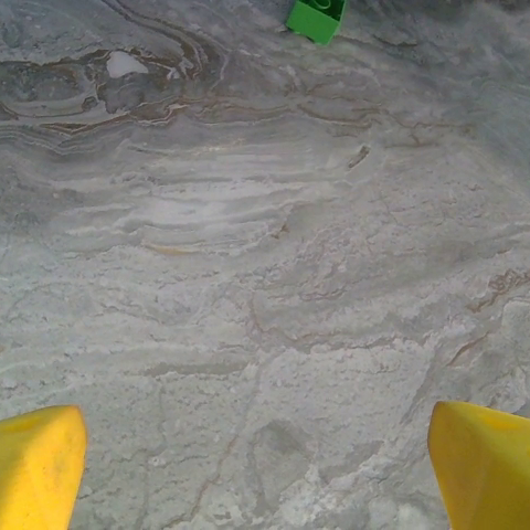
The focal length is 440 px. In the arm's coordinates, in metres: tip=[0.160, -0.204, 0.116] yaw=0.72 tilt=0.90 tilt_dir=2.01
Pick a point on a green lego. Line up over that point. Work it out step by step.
Green lego: pixel (316, 19)
Where the gripper would land: (175, 439)
Offset right in the picture ≈ 0.069 m
Offset up in the picture ≈ 0.250 m
Picture right, in the arm's axes = (cos(yaw), sin(yaw)) = (cos(0.72), sin(0.72)) = (0.752, 0.659)
Picture up, in the arm's axes = (-sin(yaw), cos(yaw)) = (-0.659, 0.752)
Move = offset right × picture right + offset up × picture up = 0.069 × (0.752, 0.659) + 0.250 × (-0.659, 0.752) = (-0.113, 0.233) m
Target = tip + move = (0.160, -0.204) + (-0.113, 0.233) = (0.047, 0.029) m
Distance to move = √((-0.113)² + 0.233²) = 0.259 m
Already lined up (within 0.02 m)? 0.259 ≥ 0.02, so no
